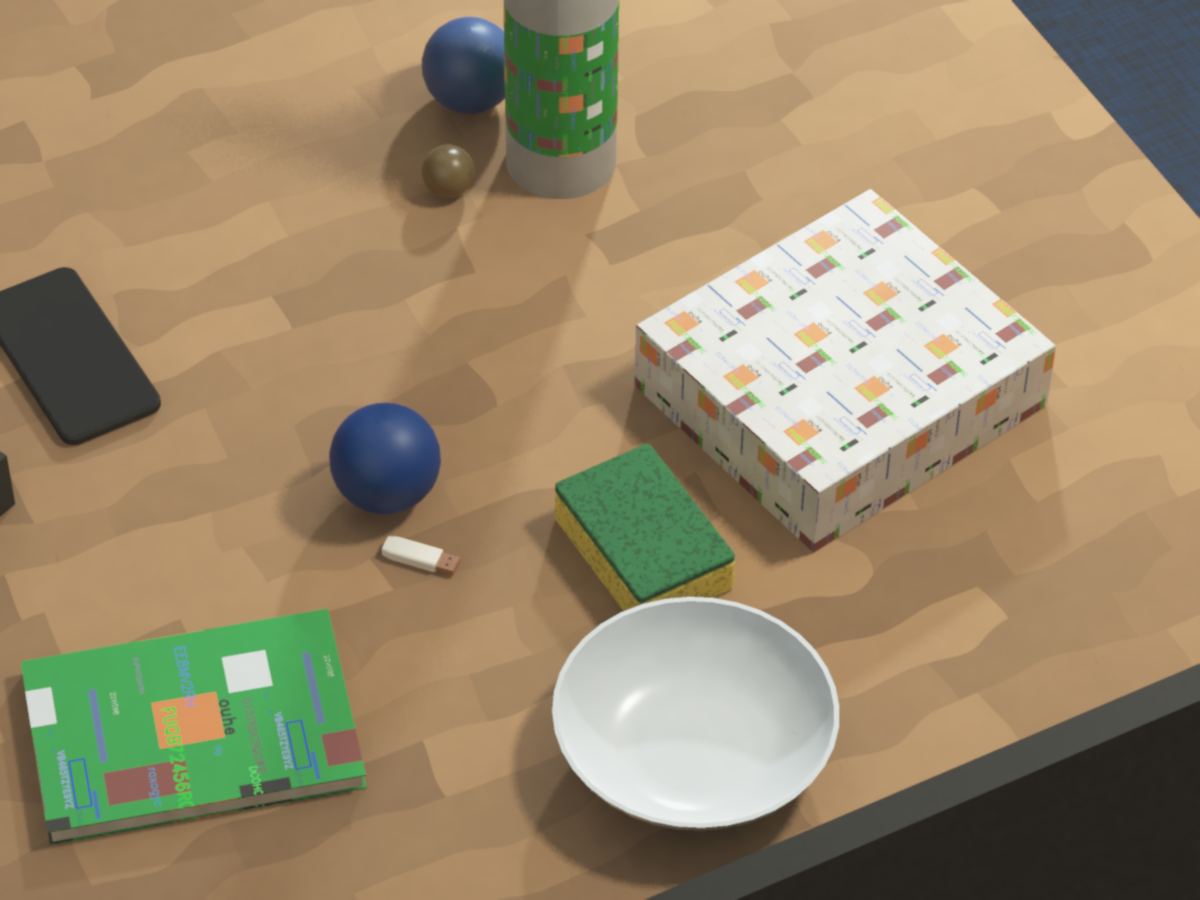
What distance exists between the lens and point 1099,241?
245.5 centimetres

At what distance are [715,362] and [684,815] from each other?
0.318m

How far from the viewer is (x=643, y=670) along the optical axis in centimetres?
220.0

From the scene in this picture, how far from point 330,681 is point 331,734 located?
40 millimetres

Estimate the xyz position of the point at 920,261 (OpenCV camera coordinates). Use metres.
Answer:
(0.207, -0.122, 2.360)

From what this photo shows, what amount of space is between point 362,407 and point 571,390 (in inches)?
6.19

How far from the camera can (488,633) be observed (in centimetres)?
223.2

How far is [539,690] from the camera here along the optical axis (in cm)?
220.4

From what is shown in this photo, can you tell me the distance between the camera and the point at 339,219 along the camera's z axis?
2463mm

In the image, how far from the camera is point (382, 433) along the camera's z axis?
2246 millimetres

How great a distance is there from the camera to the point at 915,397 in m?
2.283

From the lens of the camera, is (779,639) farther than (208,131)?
No

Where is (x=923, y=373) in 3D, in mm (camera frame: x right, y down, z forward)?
(204, -48, 2296)

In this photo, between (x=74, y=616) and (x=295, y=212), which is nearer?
(x=74, y=616)

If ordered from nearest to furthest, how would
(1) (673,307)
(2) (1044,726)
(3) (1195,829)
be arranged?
1. (3) (1195,829)
2. (2) (1044,726)
3. (1) (673,307)

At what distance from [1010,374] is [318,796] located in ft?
1.690

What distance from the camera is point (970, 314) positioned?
7.642ft
